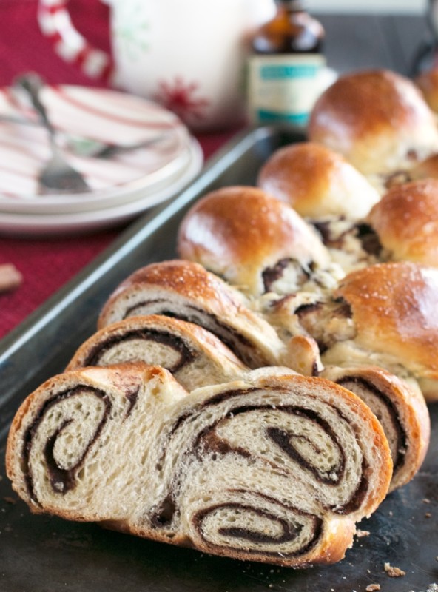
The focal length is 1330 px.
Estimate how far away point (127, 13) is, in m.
0.959
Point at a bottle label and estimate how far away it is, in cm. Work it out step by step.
Pixel: (284, 87)
Edges: (249, 109), (325, 60)
Size in the image = sqrt((325 - 249)^2 + (109 - 60)^2) = 90 px
Real size ≈ 6.5 cm
Depth = focal length * real size / size in the image = 1330 * 6.5 / 90 = 96.1 cm
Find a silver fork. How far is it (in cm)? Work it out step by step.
Pixel: (57, 163)
Edges: (26, 74), (67, 192)
Size in the image = sqrt((67 - 26)^2 + (192 - 74)^2) = 125 px
Real size ≈ 8.0 cm
Depth = focal length * real size / size in the image = 1330 * 8.0 / 125 = 85.1 cm
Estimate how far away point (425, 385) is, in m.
0.676
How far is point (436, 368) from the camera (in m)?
0.668
